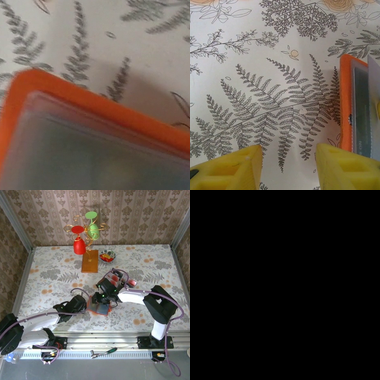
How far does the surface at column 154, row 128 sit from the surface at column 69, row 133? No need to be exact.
1 inch
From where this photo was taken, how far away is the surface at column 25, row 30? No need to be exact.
5 inches
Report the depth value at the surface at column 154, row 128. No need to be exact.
4 inches
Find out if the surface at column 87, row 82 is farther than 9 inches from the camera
nope
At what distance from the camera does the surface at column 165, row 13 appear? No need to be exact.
4 inches
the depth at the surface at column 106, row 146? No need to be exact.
4 inches
